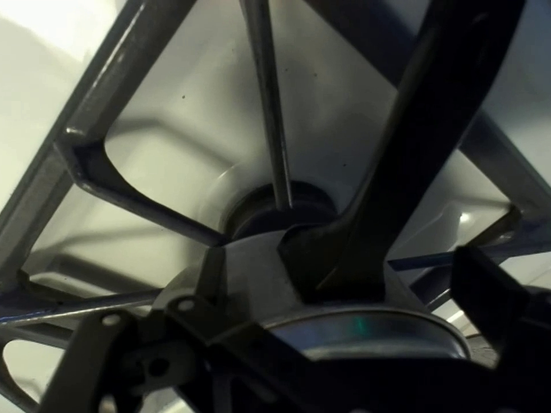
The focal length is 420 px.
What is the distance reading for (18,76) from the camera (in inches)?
6.75

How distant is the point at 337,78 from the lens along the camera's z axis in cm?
21.0

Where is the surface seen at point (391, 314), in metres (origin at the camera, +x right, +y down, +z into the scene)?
(0.041, 0.038, 0.151)

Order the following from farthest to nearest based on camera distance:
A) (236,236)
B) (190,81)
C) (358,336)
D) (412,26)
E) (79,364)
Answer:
(236,236)
(190,81)
(412,26)
(358,336)
(79,364)

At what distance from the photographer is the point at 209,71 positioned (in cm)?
19.5

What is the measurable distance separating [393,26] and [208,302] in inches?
5.05

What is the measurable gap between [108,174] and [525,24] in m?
0.184

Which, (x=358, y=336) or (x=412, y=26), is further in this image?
(x=412, y=26)

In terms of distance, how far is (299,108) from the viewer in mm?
215

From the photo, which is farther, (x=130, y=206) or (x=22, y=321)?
(x=22, y=321)

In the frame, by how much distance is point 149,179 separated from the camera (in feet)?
0.740

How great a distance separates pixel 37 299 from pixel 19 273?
1.8cm

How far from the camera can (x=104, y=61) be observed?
154mm

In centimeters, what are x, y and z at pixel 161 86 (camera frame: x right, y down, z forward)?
(-5.3, -5.6, 19.5)

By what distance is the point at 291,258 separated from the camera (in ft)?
0.529

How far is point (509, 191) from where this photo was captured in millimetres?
242

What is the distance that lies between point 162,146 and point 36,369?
0.198m

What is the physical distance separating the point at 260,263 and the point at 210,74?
0.092 metres

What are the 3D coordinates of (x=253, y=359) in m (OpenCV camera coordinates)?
(-0.005, 0.032, 0.087)

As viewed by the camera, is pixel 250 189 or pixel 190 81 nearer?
pixel 190 81

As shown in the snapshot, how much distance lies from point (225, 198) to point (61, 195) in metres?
0.086

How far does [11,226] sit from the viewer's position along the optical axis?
7.42 inches

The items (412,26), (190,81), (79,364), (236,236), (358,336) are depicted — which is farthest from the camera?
(236,236)
